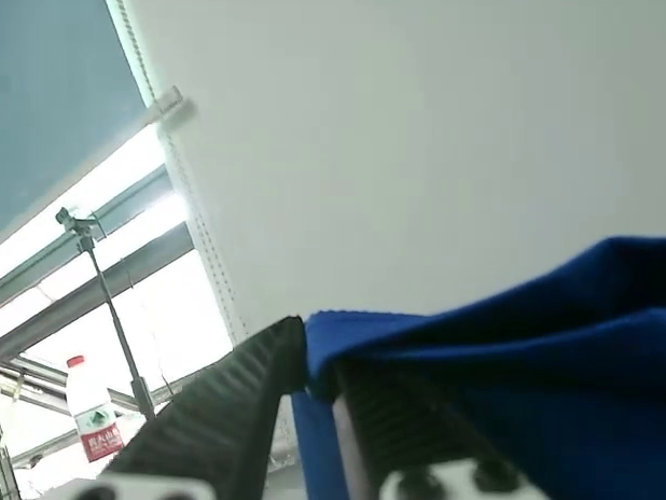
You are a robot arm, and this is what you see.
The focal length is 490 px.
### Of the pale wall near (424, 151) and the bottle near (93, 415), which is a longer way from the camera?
The bottle

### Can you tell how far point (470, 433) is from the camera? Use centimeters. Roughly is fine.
9 centimeters

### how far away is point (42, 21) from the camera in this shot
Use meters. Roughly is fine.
1.07 meters

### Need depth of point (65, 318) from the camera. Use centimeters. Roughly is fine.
119 centimeters

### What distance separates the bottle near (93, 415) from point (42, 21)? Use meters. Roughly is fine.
0.85 meters

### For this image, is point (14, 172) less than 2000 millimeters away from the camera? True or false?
True

